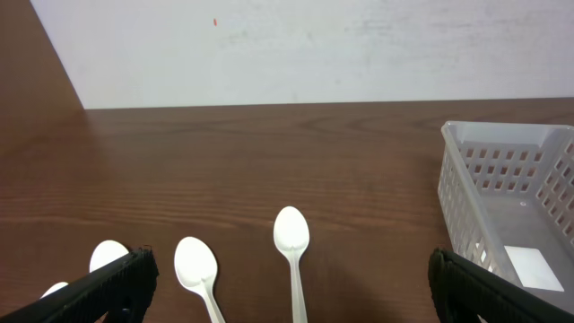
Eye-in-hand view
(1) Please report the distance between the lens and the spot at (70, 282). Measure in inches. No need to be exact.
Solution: Roughly 11 in.
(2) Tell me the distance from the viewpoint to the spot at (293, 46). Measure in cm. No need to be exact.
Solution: Somewhere near 54 cm.
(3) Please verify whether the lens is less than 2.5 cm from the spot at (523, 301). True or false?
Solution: False.
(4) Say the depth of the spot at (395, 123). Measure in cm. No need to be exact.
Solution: It's 52 cm away.
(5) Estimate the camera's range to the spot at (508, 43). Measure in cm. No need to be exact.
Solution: 51 cm.
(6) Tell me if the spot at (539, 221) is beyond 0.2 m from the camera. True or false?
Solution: True.
